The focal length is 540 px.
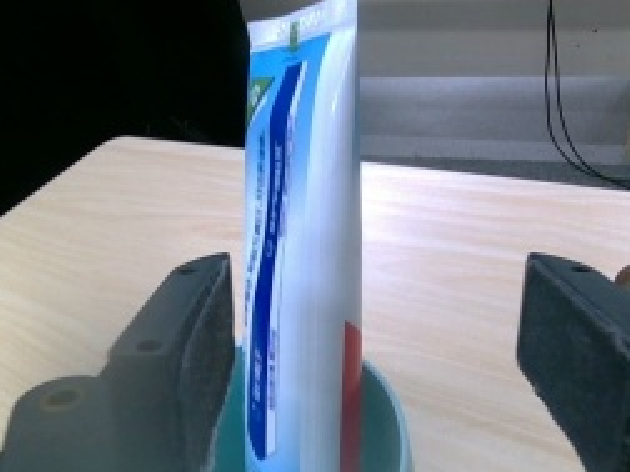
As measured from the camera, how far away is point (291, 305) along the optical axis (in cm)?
13.7

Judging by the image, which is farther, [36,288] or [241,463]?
[36,288]

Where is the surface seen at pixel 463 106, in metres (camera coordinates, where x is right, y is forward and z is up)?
(0.432, 1.578, 0.375)

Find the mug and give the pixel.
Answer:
(388, 458)

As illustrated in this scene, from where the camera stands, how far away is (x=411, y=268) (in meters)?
0.345

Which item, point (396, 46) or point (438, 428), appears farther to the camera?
point (396, 46)

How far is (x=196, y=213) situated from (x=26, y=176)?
110.2 cm

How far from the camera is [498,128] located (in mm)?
1579

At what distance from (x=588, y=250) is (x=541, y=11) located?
1.205m

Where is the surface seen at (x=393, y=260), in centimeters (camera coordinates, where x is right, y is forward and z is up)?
(5.2, 35.5, -1.7)

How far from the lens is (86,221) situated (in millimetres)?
493

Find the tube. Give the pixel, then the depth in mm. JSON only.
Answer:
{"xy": [301, 270], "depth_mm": 134}

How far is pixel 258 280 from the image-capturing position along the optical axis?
14.8 cm

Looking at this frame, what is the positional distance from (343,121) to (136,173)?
1.498 feet

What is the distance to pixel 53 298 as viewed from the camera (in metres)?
0.412

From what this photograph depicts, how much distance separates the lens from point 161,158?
0.559 m

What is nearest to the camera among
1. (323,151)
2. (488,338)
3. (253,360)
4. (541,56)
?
(323,151)

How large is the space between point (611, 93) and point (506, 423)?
1.397m

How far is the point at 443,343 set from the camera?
0.959ft
